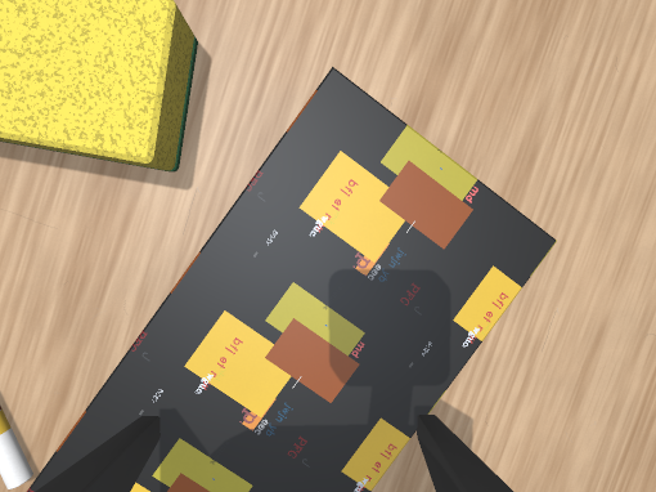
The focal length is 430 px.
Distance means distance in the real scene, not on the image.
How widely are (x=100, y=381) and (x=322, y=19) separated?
0.652ft

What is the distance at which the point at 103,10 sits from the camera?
6.22 inches

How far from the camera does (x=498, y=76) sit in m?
0.207

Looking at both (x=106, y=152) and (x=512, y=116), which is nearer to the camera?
(x=106, y=152)

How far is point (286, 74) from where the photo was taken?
200 mm

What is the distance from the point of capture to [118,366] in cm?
15.4

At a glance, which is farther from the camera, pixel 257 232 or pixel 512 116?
pixel 512 116

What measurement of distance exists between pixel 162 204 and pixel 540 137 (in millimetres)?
183

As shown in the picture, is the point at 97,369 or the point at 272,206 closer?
the point at 272,206

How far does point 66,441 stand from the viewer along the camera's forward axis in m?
0.155

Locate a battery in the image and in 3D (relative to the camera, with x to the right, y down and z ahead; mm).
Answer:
(10, 455), at (-144, 95, 196)

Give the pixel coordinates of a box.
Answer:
(318, 313)

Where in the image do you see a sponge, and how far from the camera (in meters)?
(97, 77), 0.159 meters

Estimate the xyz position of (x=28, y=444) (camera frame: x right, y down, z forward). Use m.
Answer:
(-0.142, 0.094, 0.205)

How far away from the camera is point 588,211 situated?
0.214m

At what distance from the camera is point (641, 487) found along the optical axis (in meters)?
0.227

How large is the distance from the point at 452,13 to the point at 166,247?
173 millimetres

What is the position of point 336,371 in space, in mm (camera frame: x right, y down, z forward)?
(3, 46, 159)

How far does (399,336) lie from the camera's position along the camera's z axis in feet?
0.525

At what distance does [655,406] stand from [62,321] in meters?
0.298
